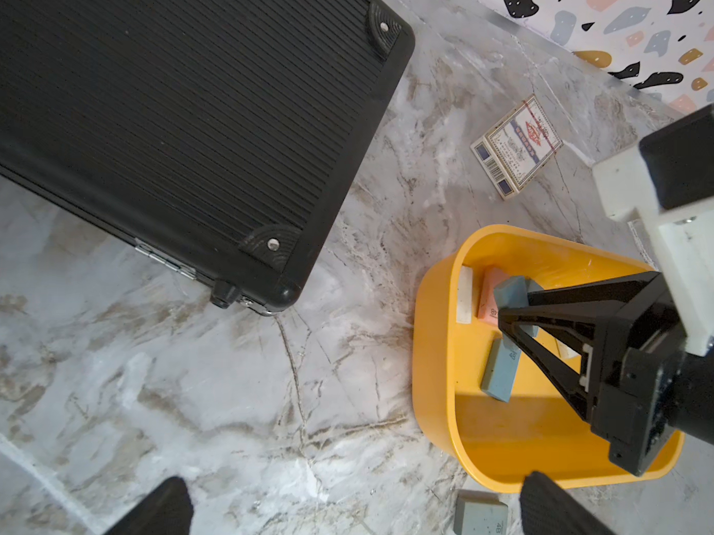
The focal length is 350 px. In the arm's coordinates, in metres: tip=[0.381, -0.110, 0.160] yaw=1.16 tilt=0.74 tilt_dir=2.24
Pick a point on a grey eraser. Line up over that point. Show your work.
Grey eraser: at (480, 513)
Spot straight below the gripper: (267, 414)
Gap right in the picture ≈ 0.163 m
Gap up in the picture ≈ -0.077 m
Picture right, in the arm's axes = (cos(yaw), sin(yaw)) = (cos(1.16), sin(1.16)) = (0.399, 0.917)
Picture up, in the arm's axes = (-sin(yaw), cos(yaw)) = (-0.917, 0.399)
Move = gap right × picture right + gap up × picture up = 0.163 × (0.399, 0.917) + (-0.077) × (-0.917, 0.399) = (0.136, 0.119) m
Goal = tip + move = (0.381, -0.110) + (0.136, 0.119) = (0.517, 0.009) m
Length of the move = √(0.136² + 0.119²) = 0.181 m
Already lined up (within 0.02 m)? 0.181 ≥ 0.02, so no
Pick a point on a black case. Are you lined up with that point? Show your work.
Black case: at (181, 104)
Spot straight below the gripper: (267, 414)
Gap right in the picture ≈ -0.059 m
Gap up in the picture ≈ 0.152 m
Picture right, in the arm's axes = (cos(yaw), sin(yaw)) = (cos(1.16), sin(1.16)) = (0.399, 0.917)
Picture up, in the arm's axes = (-sin(yaw), cos(yaw)) = (-0.917, 0.399)
Move = gap right × picture right + gap up × picture up = -0.059 × (0.399, 0.917) + 0.152 × (-0.917, 0.399) = (-0.163, 0.007) m
Goal = tip + move = (0.381, -0.110) + (-0.163, 0.007) = (0.218, -0.103) m
Length of the move = √((-0.163)² + 0.007²) = 0.163 m
Lined up (within 0.02 m)? 0.163 ≥ 0.02, so no
